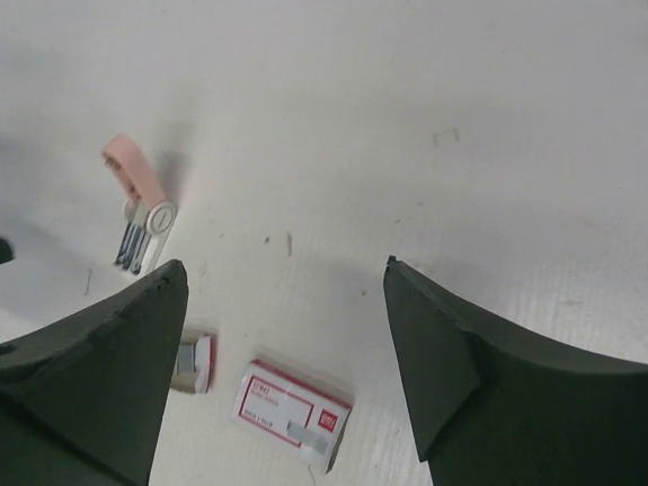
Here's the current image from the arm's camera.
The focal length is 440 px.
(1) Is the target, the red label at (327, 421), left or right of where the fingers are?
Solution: right
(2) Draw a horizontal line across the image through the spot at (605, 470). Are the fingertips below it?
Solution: no
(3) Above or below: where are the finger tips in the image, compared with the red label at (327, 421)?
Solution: above
